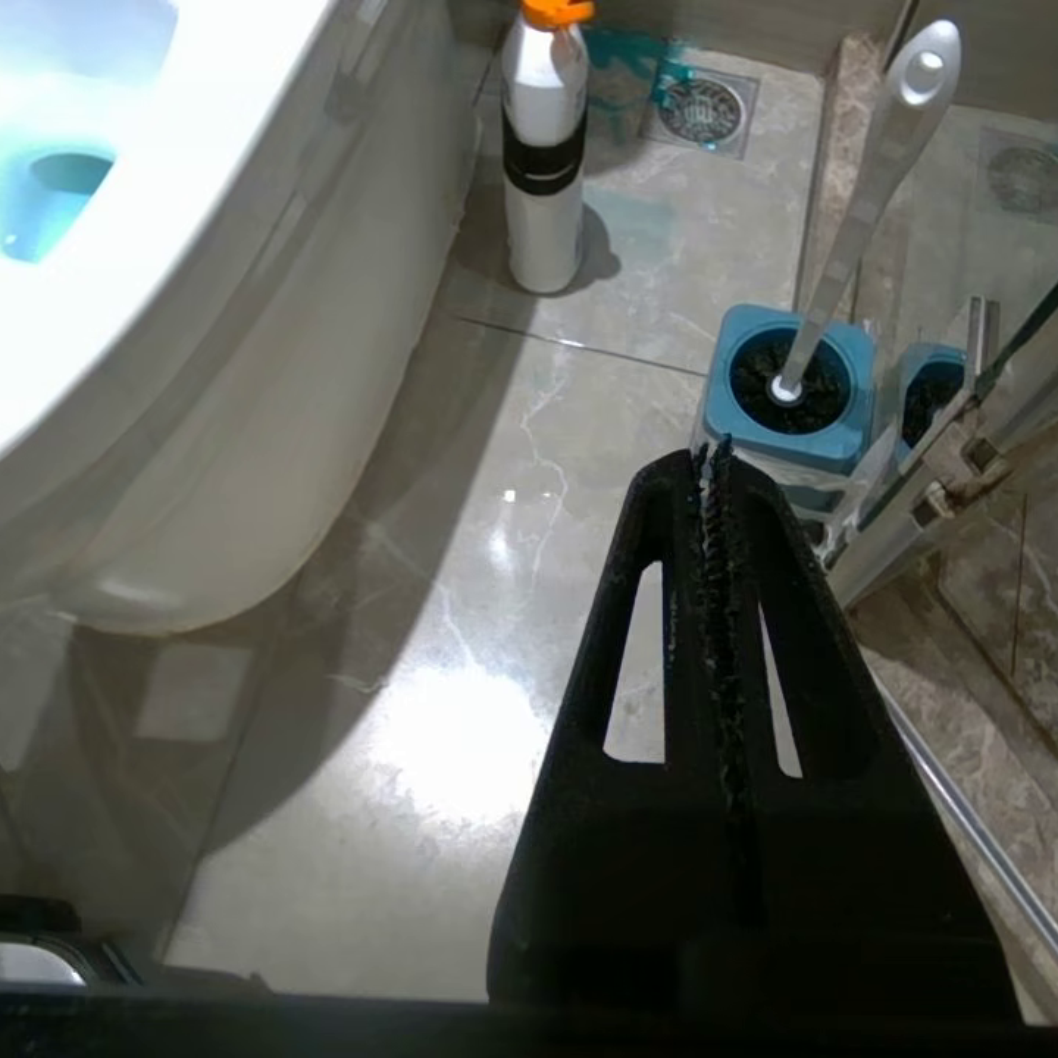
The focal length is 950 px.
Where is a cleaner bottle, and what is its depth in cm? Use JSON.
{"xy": [547, 56], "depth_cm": 59.8}
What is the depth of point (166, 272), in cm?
33.9
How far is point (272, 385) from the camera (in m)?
0.565
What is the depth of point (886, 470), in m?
0.545
